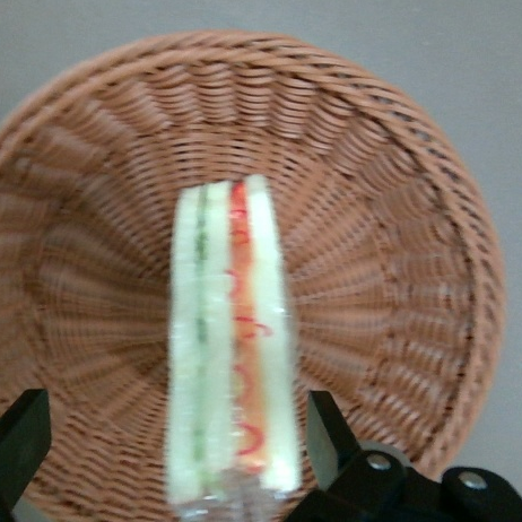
In the plane at right angles to the fingers, the tool must move to align with the basket at (51, 279) by 8.6 centimeters to the left and 2.1 centimeters up.
The z-distance from the camera to the basket at (51, 279) is 26.4 centimeters.
